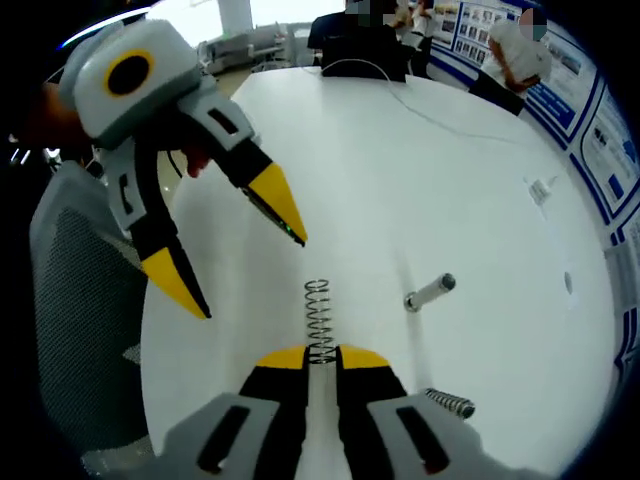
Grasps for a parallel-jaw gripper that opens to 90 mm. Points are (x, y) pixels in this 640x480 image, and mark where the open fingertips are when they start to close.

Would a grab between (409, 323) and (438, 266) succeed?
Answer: Yes

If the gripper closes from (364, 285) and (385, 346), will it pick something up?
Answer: No

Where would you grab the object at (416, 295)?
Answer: [[416, 277], [438, 310]]

